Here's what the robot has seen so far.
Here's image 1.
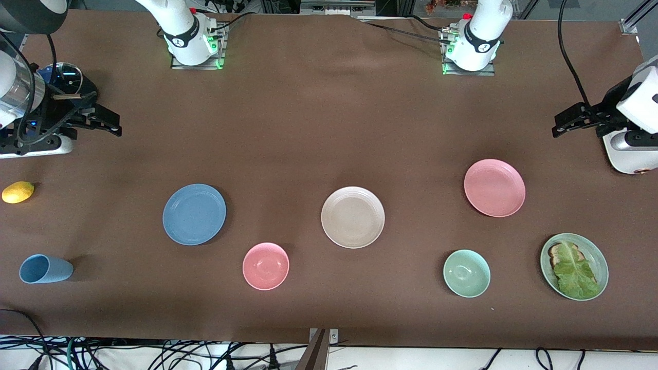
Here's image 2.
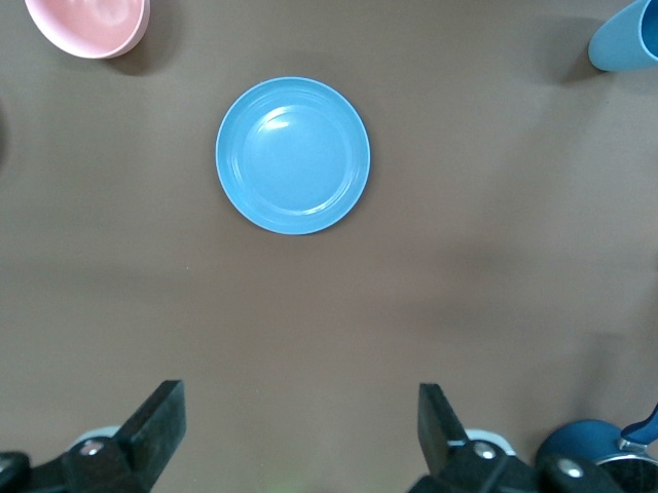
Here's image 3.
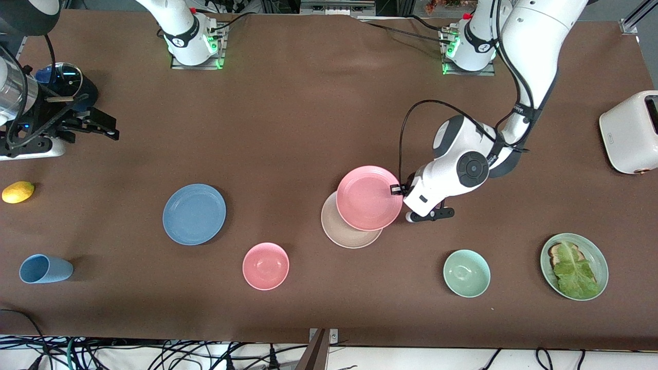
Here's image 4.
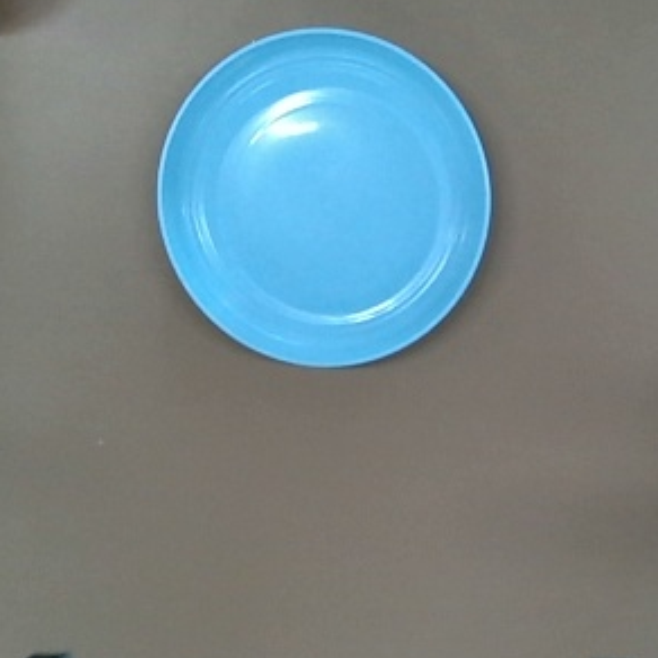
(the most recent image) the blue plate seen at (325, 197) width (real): 20.2cm
